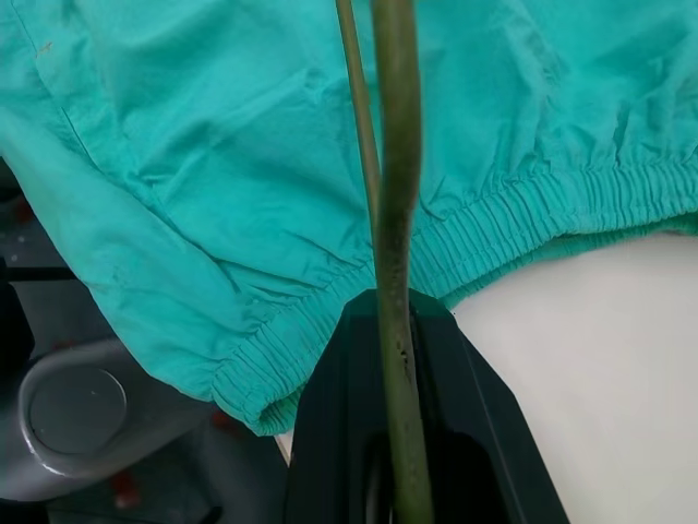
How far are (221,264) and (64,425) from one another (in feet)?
0.74

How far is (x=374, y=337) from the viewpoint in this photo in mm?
71

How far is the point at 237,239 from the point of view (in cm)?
13.4

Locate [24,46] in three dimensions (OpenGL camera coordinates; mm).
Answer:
(-120, 81, -162)

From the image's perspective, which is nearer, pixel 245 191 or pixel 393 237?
pixel 393 237

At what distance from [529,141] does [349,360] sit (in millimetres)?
103

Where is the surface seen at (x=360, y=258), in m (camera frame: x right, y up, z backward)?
(0.005, 0.001, -0.130)

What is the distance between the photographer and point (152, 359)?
13.3 centimetres

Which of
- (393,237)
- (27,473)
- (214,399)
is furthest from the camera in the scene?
(27,473)

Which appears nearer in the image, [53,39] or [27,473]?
[53,39]

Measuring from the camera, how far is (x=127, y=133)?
15.0cm

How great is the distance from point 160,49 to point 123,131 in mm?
33

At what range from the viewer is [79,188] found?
0.14 meters

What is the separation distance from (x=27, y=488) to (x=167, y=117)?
261mm

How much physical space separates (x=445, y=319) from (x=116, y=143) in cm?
13.1

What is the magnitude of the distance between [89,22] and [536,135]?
0.538 ft

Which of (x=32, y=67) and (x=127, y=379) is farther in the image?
(x=127, y=379)

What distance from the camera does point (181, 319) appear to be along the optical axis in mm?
130

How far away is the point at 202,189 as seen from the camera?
5.53 inches

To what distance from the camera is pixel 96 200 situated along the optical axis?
13.8 cm

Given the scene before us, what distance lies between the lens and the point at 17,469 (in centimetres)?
26.0

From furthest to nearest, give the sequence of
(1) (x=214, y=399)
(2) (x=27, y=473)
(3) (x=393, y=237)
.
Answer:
(2) (x=27, y=473)
(1) (x=214, y=399)
(3) (x=393, y=237)

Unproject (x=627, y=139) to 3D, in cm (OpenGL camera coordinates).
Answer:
(9.3, 4.0, -14.1)
